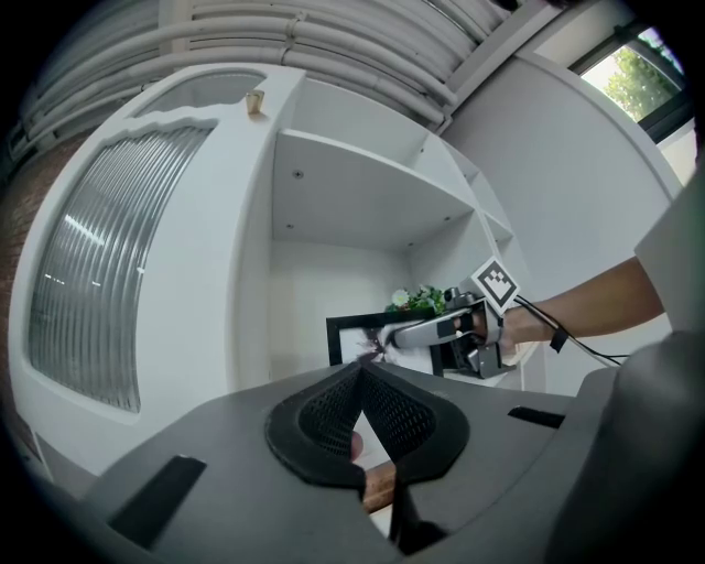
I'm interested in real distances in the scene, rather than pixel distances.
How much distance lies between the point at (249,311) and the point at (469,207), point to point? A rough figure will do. 418 mm
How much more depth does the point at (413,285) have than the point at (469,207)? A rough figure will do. 175 mm
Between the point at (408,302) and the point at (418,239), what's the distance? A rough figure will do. 184 mm
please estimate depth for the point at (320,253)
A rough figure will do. 373 mm
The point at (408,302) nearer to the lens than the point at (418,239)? yep
